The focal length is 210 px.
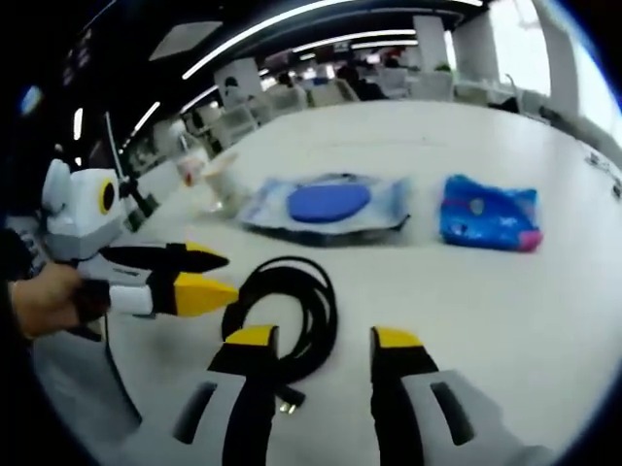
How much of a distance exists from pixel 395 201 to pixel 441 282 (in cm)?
9.8

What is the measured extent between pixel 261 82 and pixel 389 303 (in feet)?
18.529

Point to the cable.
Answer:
[287,319]

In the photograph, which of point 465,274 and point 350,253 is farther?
point 350,253

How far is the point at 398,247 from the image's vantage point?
185 millimetres

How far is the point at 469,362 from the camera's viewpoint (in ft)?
0.308

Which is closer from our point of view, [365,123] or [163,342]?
[163,342]

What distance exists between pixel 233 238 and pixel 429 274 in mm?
234

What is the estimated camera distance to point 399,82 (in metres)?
2.012

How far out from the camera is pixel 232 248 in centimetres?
24.5

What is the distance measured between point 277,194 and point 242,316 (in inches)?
7.04

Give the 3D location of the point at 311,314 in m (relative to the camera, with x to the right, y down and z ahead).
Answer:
(-0.007, 0.061, 0.155)

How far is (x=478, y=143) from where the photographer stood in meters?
0.310

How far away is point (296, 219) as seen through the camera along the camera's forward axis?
24.0cm

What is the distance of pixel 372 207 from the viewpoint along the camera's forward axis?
8.78 inches

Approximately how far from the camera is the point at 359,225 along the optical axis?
196 millimetres

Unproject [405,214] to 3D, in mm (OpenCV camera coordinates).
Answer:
(75, -20, 172)

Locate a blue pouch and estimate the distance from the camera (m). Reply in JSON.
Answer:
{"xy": [489, 215], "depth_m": 0.166}

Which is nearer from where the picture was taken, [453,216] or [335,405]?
[335,405]
